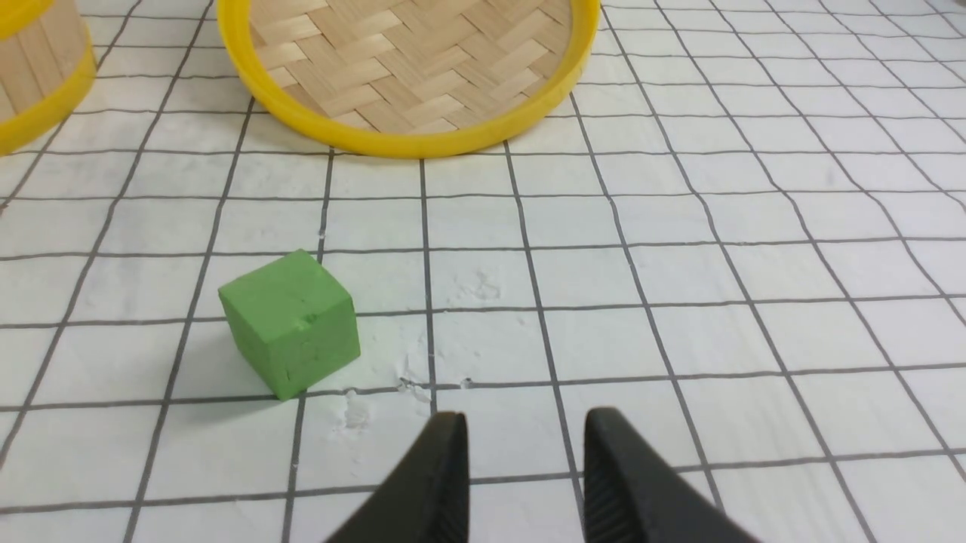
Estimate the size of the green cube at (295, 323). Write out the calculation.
Real size ≈ 4.6 cm
Opposite edges: (263, 267), (325, 376)
Size in pixels = √((325 - 263)² + (376 - 267)²) = 125 px
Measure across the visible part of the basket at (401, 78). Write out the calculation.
Real size ≈ 17.7 cm
Opposite edges: (241, 78), (576, 78)
Size in pixels = 576 - 241 = 335 px
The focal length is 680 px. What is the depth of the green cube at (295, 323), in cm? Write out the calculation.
Distance = focal length × real size / size in pixels = 680 × 4.6 / 125 = 25.0 cm
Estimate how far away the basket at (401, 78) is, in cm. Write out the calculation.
Distance = focal length × real size / size in pixels = 680 × 17.7 / 335 = 35.9 cm
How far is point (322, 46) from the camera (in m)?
0.388
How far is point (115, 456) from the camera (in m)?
0.228
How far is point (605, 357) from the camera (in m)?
0.271
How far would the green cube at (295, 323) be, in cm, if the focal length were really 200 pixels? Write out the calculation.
Distance = focal length × real size / size in pixels = 200 × 4.6 / 125 = 7.4 cm
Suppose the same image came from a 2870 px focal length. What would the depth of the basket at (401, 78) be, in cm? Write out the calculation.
Distance = focal length × real size / size in pixels = 2870 × 17.7 / 335 = 151.6 cm
